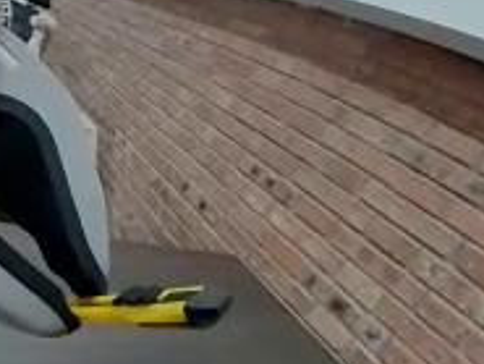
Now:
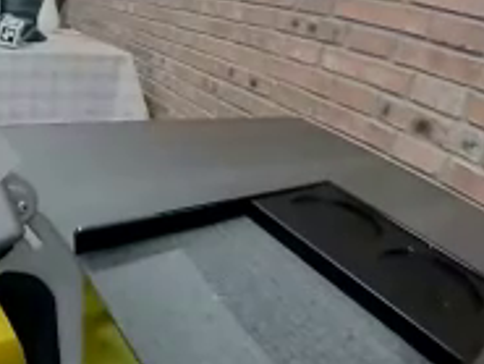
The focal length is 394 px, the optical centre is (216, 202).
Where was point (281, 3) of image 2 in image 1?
[249, 147]
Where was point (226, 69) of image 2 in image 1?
[181, 181]
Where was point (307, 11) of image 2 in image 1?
[269, 165]
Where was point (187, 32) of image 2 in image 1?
[155, 129]
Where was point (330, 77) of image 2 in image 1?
[272, 231]
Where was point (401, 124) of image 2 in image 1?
[321, 297]
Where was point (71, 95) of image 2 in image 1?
hidden
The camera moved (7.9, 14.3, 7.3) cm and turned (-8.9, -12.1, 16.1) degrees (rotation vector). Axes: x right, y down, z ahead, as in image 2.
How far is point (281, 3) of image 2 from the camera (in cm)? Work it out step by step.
Match in image 1: (249, 147)
Lens distortion: too large to triangulate
Depth ≈ 95.3 cm
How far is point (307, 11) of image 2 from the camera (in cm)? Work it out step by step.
Match in image 1: (269, 165)
Lens distortion: too large to triangulate
Depth ≈ 89.1 cm
